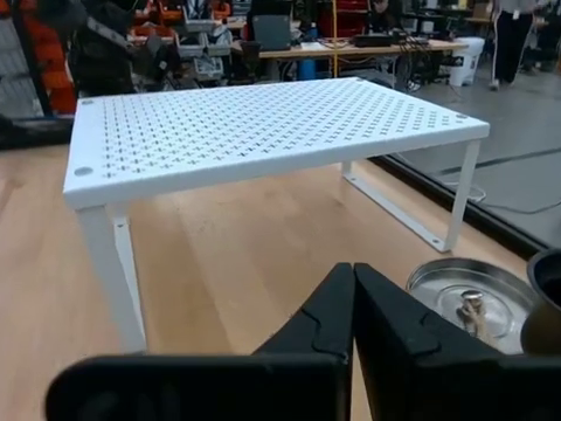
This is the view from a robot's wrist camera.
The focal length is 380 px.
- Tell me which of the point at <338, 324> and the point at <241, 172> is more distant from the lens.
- The point at <241, 172>.
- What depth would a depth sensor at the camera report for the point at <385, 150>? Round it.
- 0.30 m.
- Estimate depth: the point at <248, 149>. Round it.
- 0.28 m.
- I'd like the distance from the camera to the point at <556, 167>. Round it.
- 2.70 m.
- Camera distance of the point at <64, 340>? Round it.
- 0.32 m.
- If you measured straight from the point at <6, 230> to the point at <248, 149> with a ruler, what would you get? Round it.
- 0.36 m.
